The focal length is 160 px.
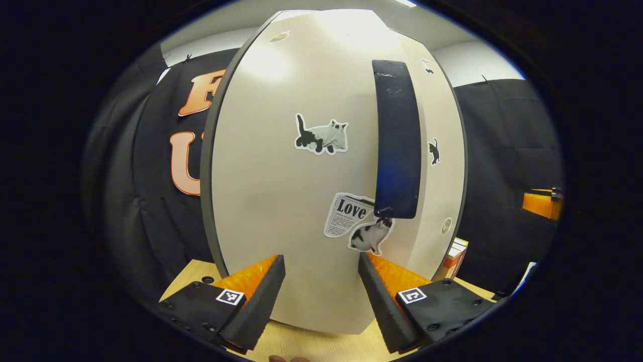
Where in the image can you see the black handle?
[397, 141]

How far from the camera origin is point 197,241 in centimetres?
55.2

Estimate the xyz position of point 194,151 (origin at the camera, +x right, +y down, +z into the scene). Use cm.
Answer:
(-51.6, -14.3, 49.2)

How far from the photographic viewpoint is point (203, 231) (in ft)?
1.809

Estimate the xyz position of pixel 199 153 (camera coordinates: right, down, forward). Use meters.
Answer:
(-0.492, -0.134, 0.499)

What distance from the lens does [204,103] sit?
1.558 feet

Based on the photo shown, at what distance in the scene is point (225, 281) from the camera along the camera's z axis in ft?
0.257

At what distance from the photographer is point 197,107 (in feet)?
1.534

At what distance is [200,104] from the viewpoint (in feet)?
1.544

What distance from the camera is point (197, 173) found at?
0.510m

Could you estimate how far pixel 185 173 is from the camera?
0.494 meters
